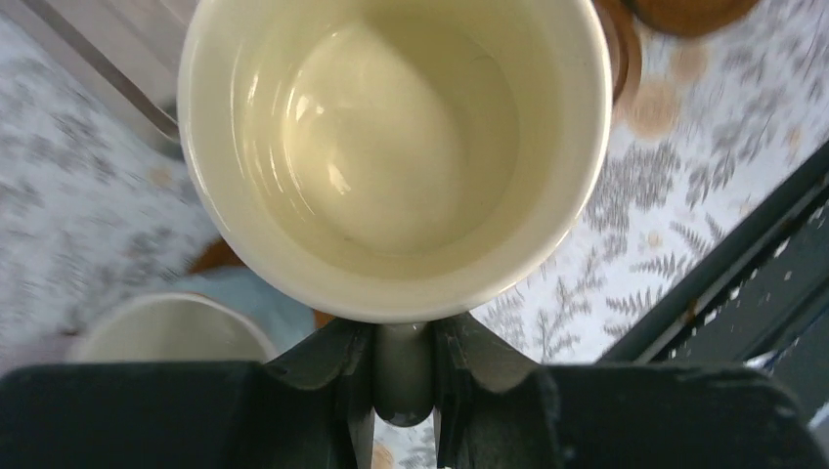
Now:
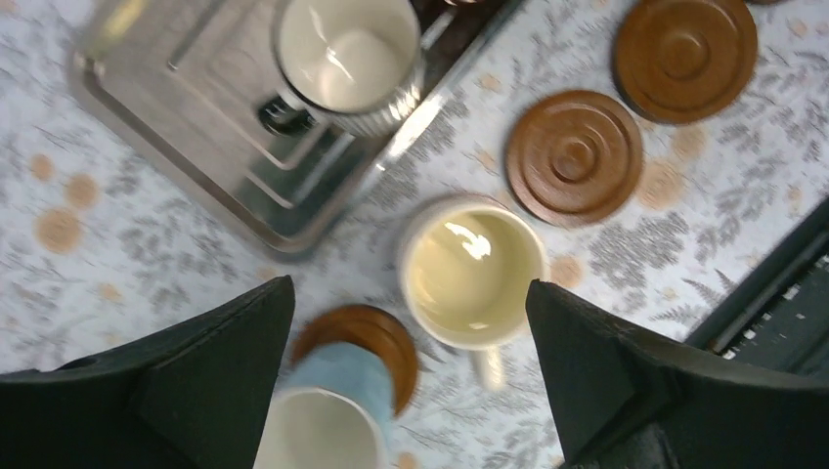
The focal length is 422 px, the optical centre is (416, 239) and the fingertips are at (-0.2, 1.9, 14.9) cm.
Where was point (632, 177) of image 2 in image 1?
[627, 93]
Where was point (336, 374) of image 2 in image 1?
[229, 287]
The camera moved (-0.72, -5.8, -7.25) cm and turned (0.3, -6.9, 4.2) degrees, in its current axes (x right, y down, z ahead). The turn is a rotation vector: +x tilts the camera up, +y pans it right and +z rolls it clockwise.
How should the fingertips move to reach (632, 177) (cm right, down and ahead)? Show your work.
Match in image 1: (627, 93)
Lens distortion: small
Corrected for the turn = (627, 93) rotated by (-0.3, 6.9, -4.2) degrees = (682, 67)
Shift in y = 67 − 177 = -110 px
Pixels from centre = 67 − 239 = -172 px
Depth = (focal length × move down − pixels from centre × move ahead) ÷ shift = (422 × (-5.8) − (-172) × (-7.25)) ÷ (-110) = (-2447.6 − 1247) ÷ (-110) = -3694.6 ÷ (-110) = 33.6 cm
Right of the camera ≈ 17.4 cm
Down from the camera ≈ -5.0 cm
From the fingertips = (right, down, depth) − fingertips = (17.4, -5.0, 33.6) − (-0.2, 1.9, 14.9) = (17.6, -6.9, 18.7) cm
Between the fingers? no
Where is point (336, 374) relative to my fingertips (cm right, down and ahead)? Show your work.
Match in image 1: (229, 287)
Lens distortion: small
Corrected for the turn = (229, 287) rotated by (-0.3, 6.9, -4.2) degrees = (291, 298)
Shift in y = 298 − 374 = -76 px
Pixels from centre = 298 − 239 = 59 px
Depth = (focal length × move down − pixels from centre × move ahead) ÷ shift = (422 × (-5.8) − 59 × (-7.25)) ÷ (-76) = (-2447.6 − (-427.75)) ÷ (-76) = -2019.85 ÷ (-76) = 26.6 cm
Right of the camera = (x − centre x) × depth ÷ focal length = (336 − 416) × 26.6 ÷ 422 = -5.0 cm
Down from the camera = (y − centre y) × depth ÷ focal length = (374 − 239) × 26.6 ÷ 422 = 8.5 cm
From the fingertips = (right, down, depth) − fingertips = (-5.0, 8.5, 26.6) − (-0.2, 1.9, 14.9) = (-4.8, 6.6, 11.7) cm
Between the fingers? no
